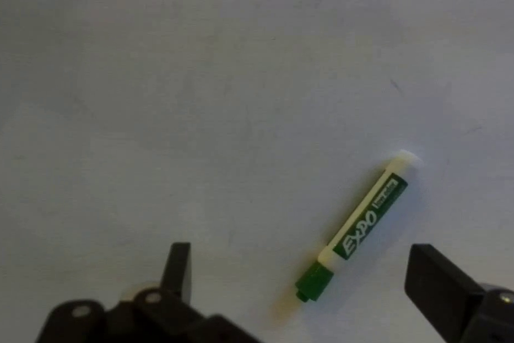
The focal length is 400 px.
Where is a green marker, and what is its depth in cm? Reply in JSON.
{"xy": [388, 189], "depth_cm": 27.3}
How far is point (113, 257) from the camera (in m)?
0.286
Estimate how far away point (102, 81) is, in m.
0.268
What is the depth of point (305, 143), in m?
0.278
